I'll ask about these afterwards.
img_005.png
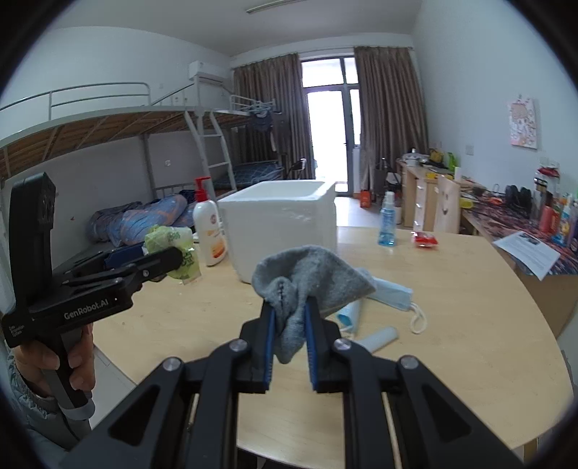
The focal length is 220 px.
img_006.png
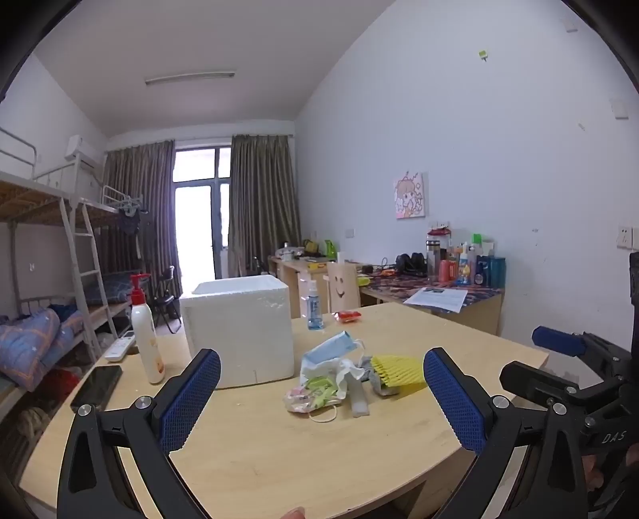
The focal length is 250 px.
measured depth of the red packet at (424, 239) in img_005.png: 18 inches
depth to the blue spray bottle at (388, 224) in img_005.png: 19 inches
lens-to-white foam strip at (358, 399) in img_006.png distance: 13 inches
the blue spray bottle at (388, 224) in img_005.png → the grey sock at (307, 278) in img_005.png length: 17 inches
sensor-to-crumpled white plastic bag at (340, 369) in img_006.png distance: 12 inches
